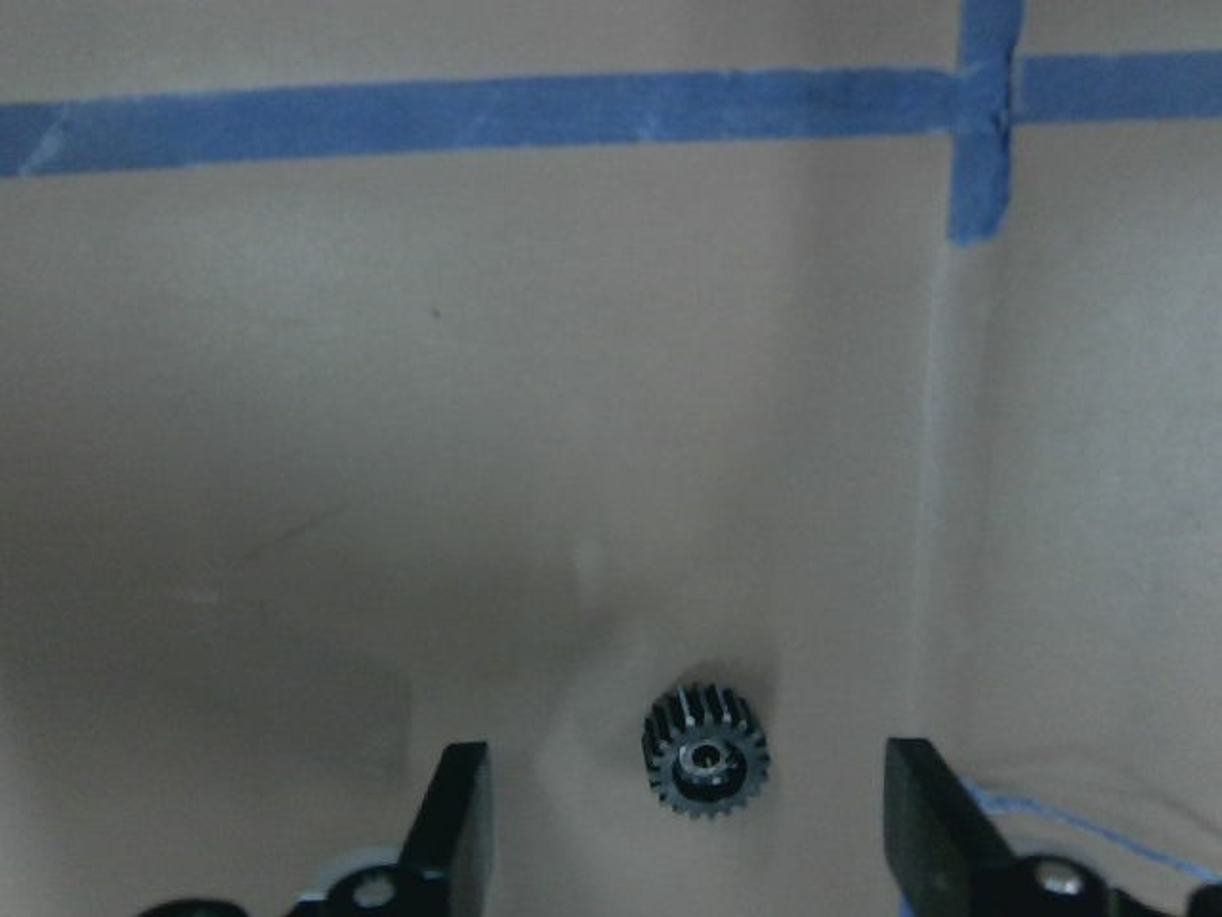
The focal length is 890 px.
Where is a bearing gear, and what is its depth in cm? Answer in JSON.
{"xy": [701, 744], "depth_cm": 15.6}
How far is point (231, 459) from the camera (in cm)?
14.3
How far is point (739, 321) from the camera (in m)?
0.143
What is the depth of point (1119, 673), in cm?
16.8
